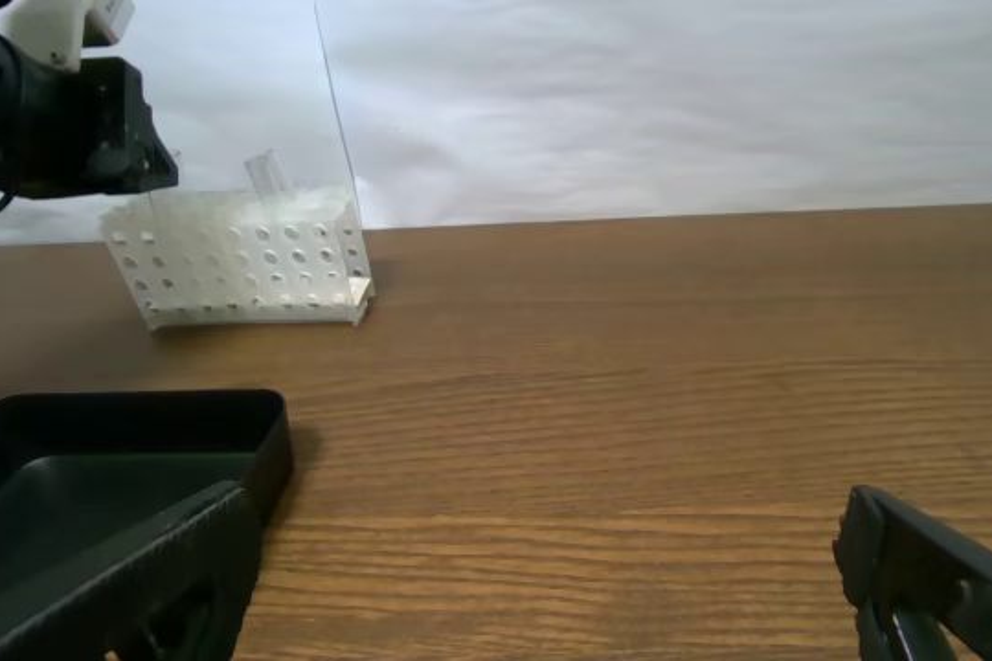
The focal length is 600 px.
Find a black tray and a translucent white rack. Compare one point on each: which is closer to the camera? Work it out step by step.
Black tray: at (105, 474), depth ≈ 34.8 cm
Translucent white rack: at (232, 257), depth ≈ 45.3 cm
Depths: 34.8 < 45.3
Closer: black tray
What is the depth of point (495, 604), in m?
0.266
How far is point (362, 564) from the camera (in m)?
0.287
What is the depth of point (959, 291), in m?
0.470
